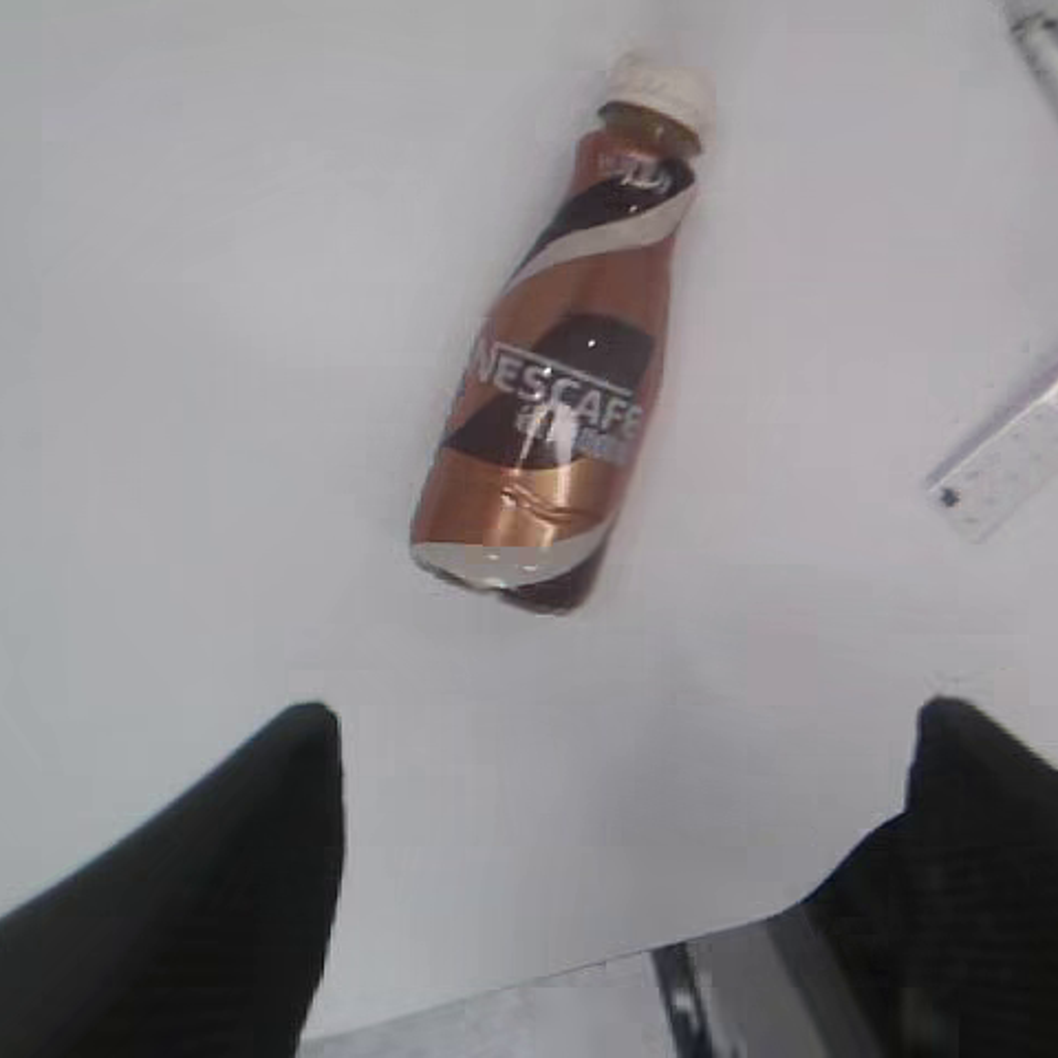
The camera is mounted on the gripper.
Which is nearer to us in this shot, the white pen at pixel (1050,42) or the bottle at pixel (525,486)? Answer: bottle
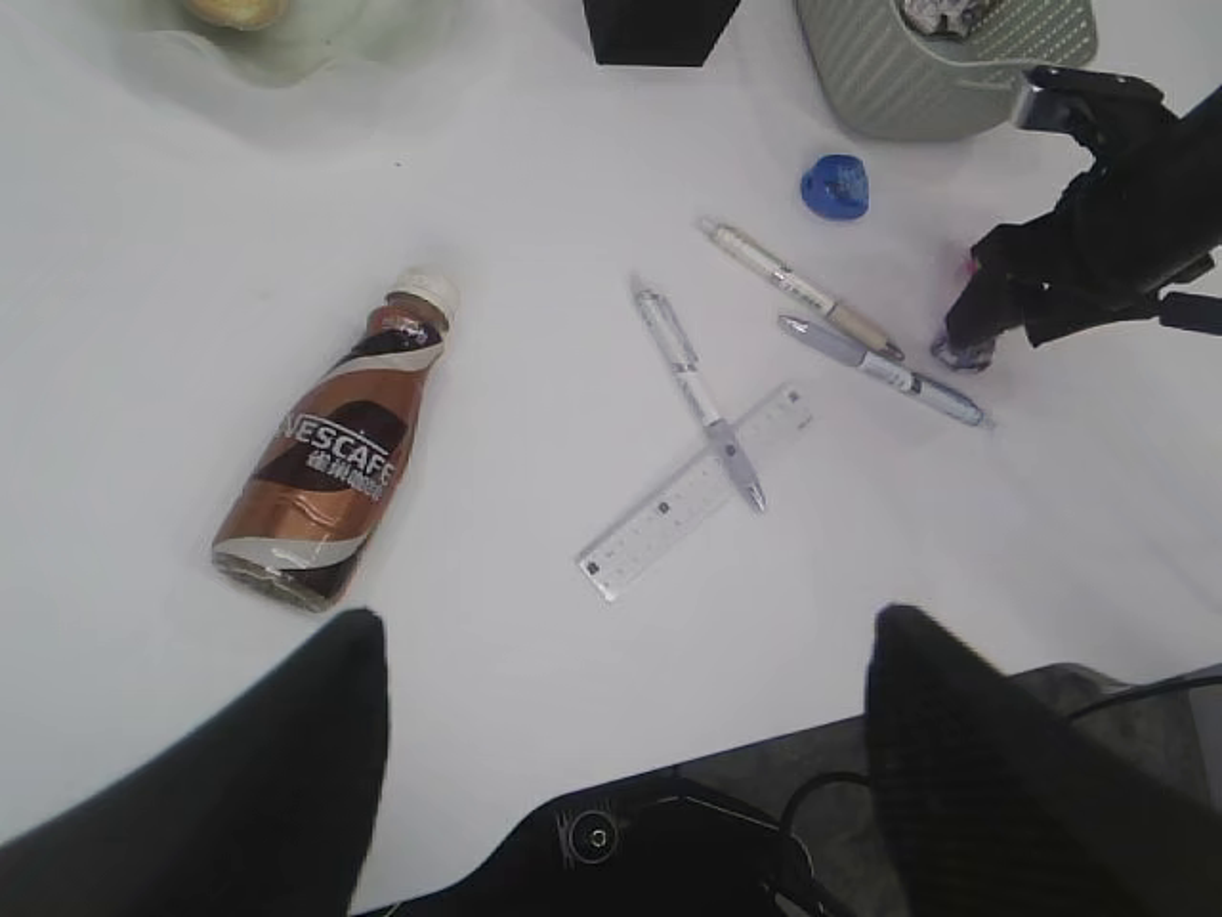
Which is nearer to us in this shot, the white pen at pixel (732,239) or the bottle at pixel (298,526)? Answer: bottle
